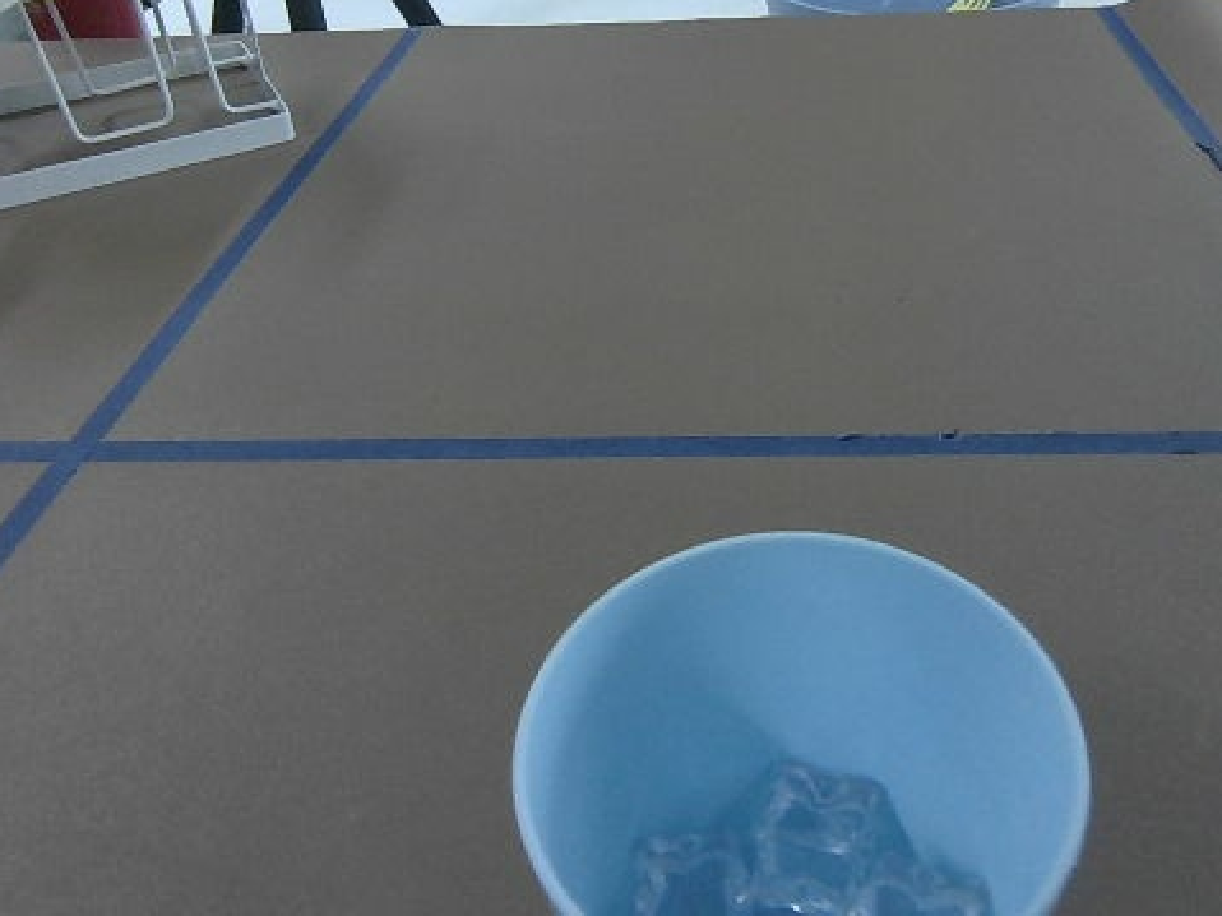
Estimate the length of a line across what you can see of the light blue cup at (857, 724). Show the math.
Actual span ≈ 7.8 cm
Edges: (519, 724), (1077, 724)
Apparent span = 1077 − 519 = 558 px
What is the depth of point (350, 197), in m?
0.512
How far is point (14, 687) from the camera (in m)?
0.287
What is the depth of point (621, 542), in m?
0.319
